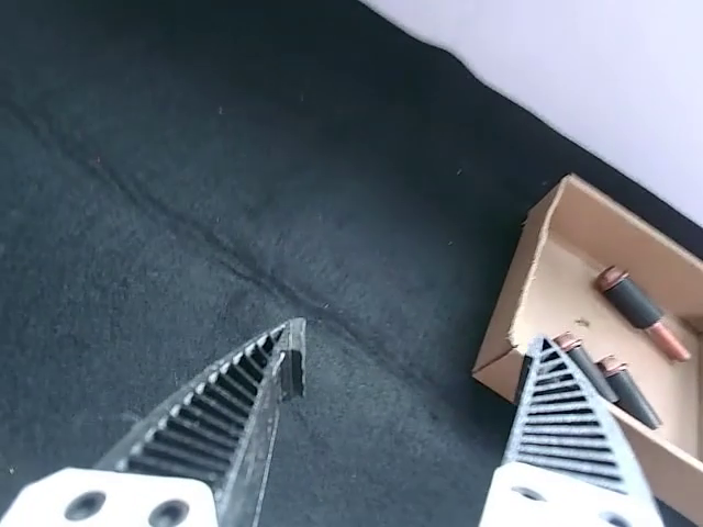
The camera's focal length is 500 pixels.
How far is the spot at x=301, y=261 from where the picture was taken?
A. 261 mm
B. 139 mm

A

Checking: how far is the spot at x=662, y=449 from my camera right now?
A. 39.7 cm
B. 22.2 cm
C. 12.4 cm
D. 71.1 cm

B

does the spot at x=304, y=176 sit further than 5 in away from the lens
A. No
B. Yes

B

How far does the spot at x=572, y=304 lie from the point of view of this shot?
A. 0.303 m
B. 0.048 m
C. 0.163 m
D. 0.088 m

A

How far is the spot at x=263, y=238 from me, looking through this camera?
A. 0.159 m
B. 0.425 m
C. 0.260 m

C

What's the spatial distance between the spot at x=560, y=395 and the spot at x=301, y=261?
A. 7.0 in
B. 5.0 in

A

